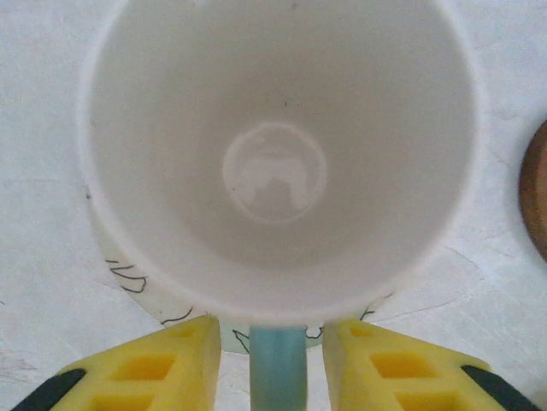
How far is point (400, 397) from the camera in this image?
56 mm

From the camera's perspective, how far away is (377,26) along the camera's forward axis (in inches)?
3.14

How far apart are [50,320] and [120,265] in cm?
4.6

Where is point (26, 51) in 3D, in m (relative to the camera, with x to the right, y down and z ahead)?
(-0.130, -0.083, 0.179)

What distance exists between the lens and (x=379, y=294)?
64 millimetres

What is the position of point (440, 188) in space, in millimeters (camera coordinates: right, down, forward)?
(36, -4, 70)

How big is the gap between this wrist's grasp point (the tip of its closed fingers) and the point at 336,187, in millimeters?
76

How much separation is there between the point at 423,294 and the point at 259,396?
12.4 cm

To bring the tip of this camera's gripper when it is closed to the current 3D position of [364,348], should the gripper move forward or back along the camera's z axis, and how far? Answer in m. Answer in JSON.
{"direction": "back", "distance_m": 0.023}

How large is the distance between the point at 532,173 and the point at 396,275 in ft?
0.482

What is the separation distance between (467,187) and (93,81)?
0.254ft

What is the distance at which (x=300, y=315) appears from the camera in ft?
0.201

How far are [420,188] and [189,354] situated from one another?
0.062 metres

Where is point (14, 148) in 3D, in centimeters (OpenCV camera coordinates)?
(-13.5, -3.1, 17.6)

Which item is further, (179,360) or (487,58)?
(487,58)

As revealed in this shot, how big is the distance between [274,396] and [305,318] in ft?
0.082

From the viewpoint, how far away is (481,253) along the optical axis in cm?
16.9

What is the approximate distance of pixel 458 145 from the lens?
69mm

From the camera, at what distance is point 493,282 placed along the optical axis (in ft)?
0.553

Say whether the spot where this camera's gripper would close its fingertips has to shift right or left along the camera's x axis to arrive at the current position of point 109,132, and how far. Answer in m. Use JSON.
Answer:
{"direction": "left", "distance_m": 0.034}

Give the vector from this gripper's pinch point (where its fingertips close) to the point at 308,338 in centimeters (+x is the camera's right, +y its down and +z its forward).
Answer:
(1.9, 3.1, 7.5)

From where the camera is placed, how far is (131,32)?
0.232ft

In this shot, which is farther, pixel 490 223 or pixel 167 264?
pixel 490 223

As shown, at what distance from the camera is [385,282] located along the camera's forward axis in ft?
0.210
